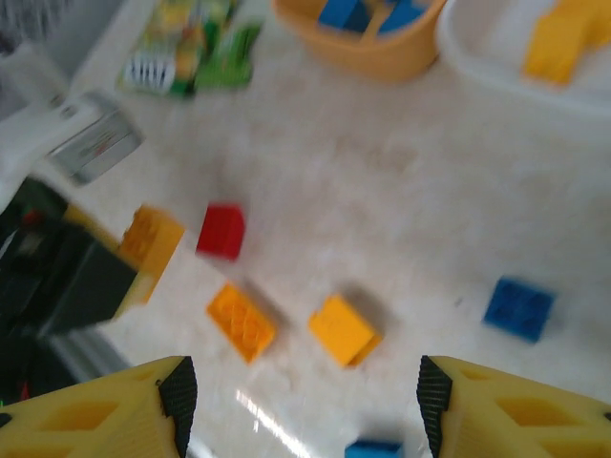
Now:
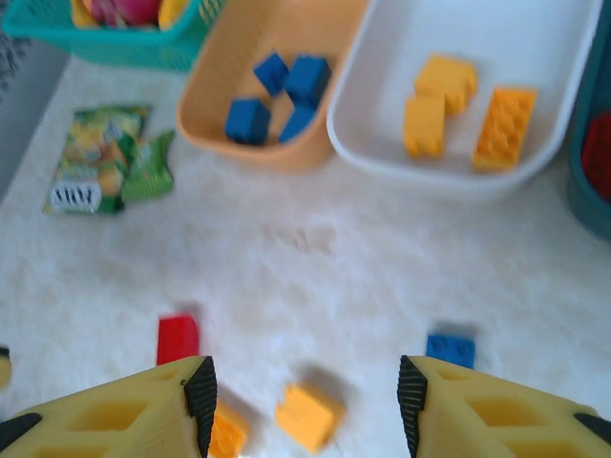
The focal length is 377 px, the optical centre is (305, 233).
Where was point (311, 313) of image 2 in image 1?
[368, 233]
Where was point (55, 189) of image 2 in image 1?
[132, 65]
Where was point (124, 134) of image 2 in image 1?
[210, 17]
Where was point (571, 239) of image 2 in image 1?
out of view
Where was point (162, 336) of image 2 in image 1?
[208, 223]
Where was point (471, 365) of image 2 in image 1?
[543, 320]
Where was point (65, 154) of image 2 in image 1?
[148, 30]
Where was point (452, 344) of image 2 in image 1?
[524, 297]
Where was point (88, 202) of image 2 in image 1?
[160, 84]
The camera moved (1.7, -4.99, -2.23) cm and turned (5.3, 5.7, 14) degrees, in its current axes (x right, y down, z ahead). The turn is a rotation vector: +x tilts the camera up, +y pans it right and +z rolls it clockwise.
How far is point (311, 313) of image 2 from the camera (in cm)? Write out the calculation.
Match in image 1: (368, 233)
Lens distortion: small
Corrected for the turn = (368, 233) rotated by (-5.3, -5.7, -14) degrees = (333, 257)
Parallax in y = 257 - 313 = -56 px
Pixels from centre = 257 - 233 = 24 px
Depth = (focal length * move down - pixels from centre * move ahead) / parallax = (377 * (-4.99) - 24 * (-2.23)) / (-56) = (-1881.23 - (-53.52)) / (-56) = -1827.71 / (-56) = 32.6 cm
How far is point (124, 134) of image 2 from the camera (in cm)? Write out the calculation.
Match in image 1: (210, 17)
Lens distortion: small
Corrected for the turn = (210, 17) rotated by (-5.3, -5.7, -14) degrees = (129, 87)
Parallax in y = 87 - 134 = -47 px
Pixels from centre = 87 - 233 = -146 px
Depth = (focal length * move down - pixels from centre * move ahead) / parallax = (377 * (-4.99) - (-146) * (-2.23)) / (-47) = (-1881.23 - 325.58) / (-47) = -2206.81 / (-47) = 47.0 cm
